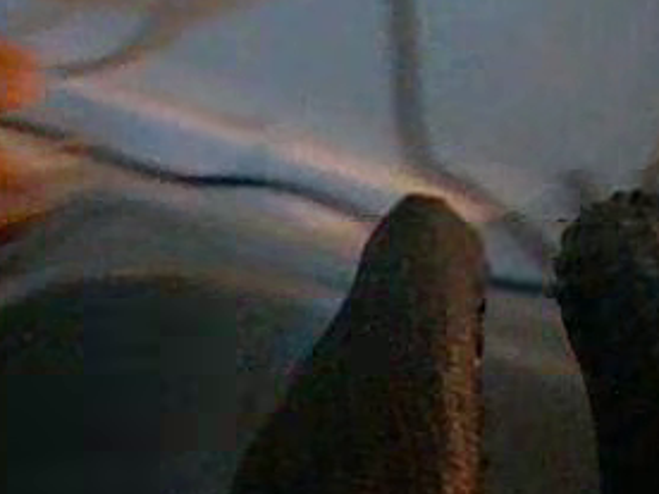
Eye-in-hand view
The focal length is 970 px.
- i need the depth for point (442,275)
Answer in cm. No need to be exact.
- 8 centimetres
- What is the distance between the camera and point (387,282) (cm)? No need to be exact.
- 8 centimetres
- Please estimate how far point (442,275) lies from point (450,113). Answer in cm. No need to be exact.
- 42 centimetres
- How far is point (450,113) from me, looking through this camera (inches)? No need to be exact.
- 19 inches
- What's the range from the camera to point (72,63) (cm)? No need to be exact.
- 52 centimetres
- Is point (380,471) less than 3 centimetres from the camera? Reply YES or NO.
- NO
